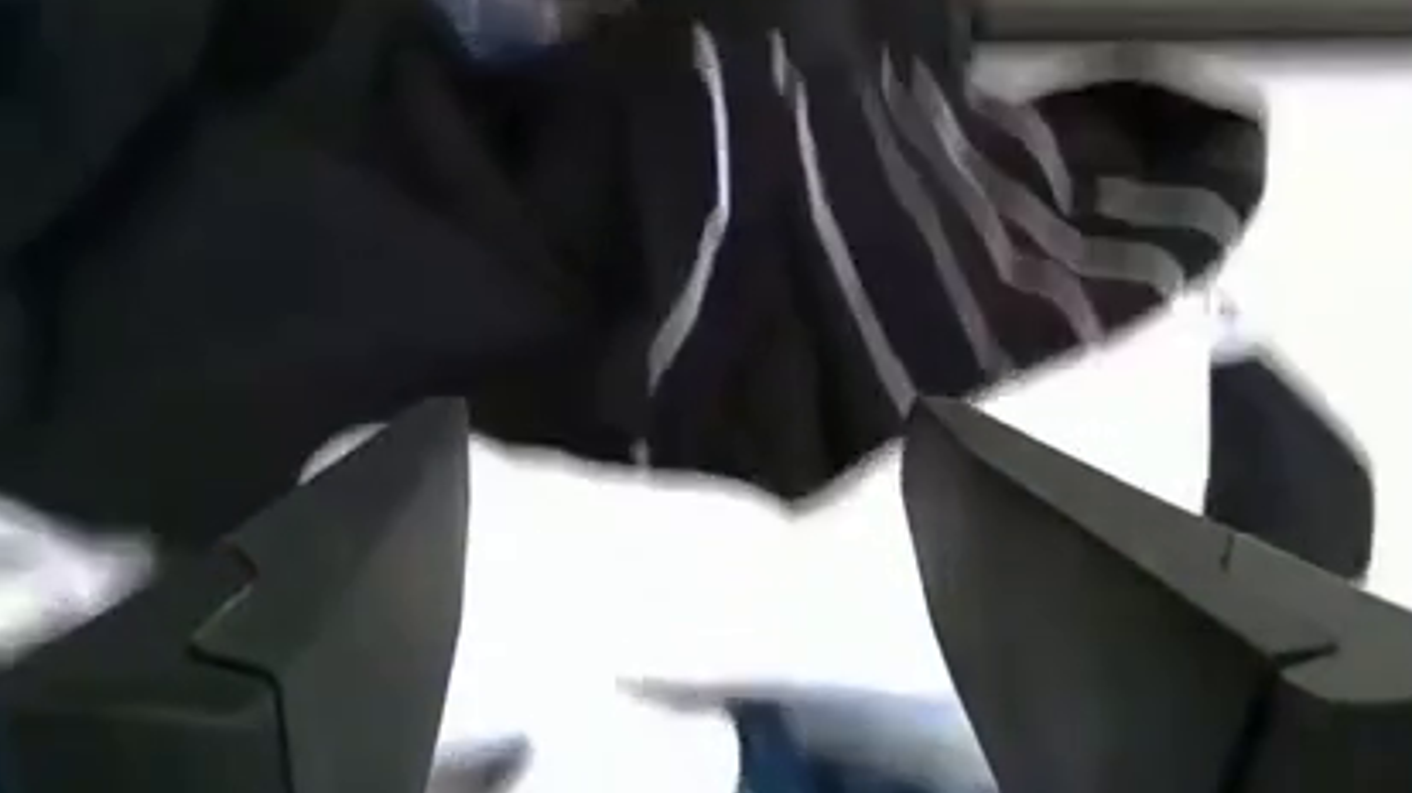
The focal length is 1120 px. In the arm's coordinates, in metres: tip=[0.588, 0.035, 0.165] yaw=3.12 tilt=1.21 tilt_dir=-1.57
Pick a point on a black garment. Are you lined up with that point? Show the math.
Black garment: pixel (182, 223)
Going straight down, the gripper lands at: (683, 744)
Gap right in the image ≈ -0.082 m
Gap up in the image ≈ 0.079 m
Image right, in the arm's axes = (cos(yaw), sin(yaw)) = (cos(3.12), sin(3.12)) = (-1.000, 0.022)
Image up, in the arm's axes = (-sin(yaw), cos(yaw)) = (-0.022, -1.000)
Move = gap right × image right + gap up × image up = -0.082 × (-1.000, 0.022) + 0.079 × (-0.022, -1.000) = (0.080, -0.081) m
Goal = tip + move = (0.588, 0.035) + (0.080, -0.081) = (0.668, -0.046) m
Distance to move = √(0.080² + (-0.081)²) = 0.114 m
Lined up (within 0.02 m)? 0.114 ≥ 0.02, so no
